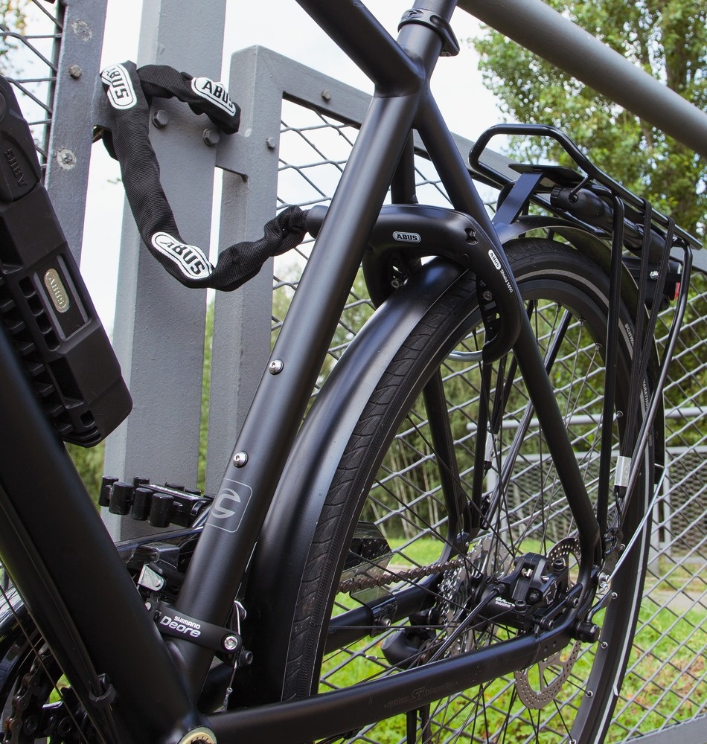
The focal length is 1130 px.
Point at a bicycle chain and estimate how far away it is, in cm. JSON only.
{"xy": [398, 575], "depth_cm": 99.1}
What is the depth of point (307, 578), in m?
0.851
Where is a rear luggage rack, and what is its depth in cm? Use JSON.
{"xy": [644, 267], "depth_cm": 115.7}
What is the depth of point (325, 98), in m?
1.193
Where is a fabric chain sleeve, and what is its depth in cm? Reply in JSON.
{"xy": [149, 187], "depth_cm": 96.4}
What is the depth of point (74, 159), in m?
0.986
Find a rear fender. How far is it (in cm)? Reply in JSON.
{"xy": [317, 476], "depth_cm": 86.9}
